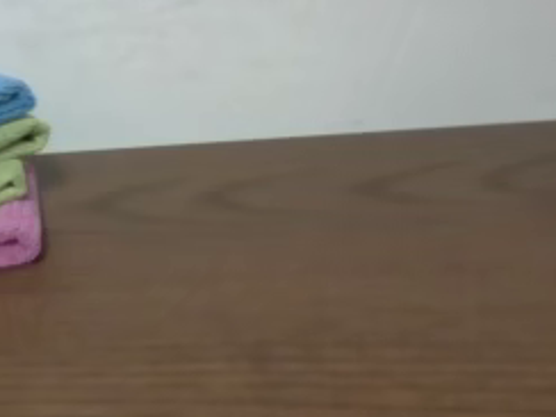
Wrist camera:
camera proximity the spot at column 28, row 210 vs the spot at column 90, row 33: the spot at column 28, row 210
camera proximity the spot at column 295, row 285 vs the spot at column 92, row 58: the spot at column 295, row 285
camera proximity the spot at column 472, row 217 vs the spot at column 142, row 108: the spot at column 472, row 217
camera-to-spot at column 92, row 151 distance: 619 mm
real distance the spot at column 92, row 58 to the spot at column 142, row 108: 61 mm
